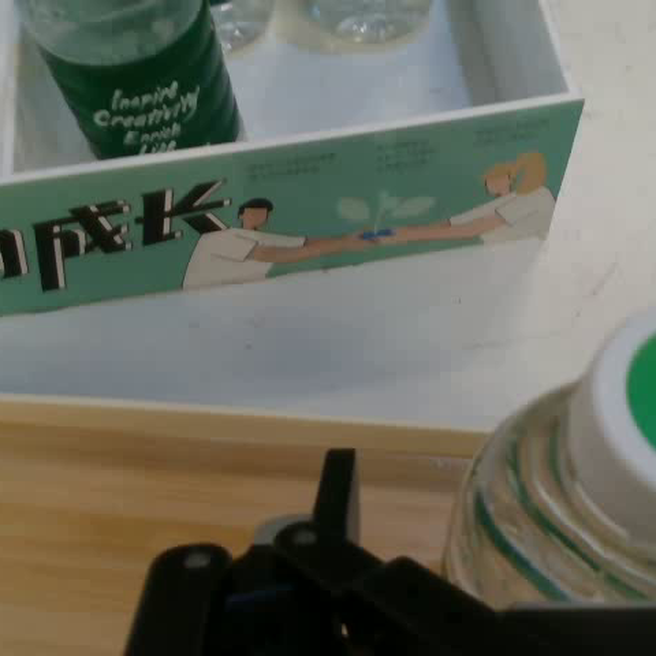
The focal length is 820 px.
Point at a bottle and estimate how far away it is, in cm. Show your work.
Pixel: (137, 64)
Edge pixels: (54, 80), (221, 60)
Apparent span = √((221 - 54)² + (80 - 60)²) = 168 px
Real span ≈ 5.7 cm
Distance from the camera = focal length × real span / apparent span = 820 × 5.7 / 168 = 27.8 cm
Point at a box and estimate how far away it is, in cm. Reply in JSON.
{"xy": [420, 144], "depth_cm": 28.7}
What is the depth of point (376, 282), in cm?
34.3
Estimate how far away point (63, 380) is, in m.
0.326
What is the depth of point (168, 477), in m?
0.304
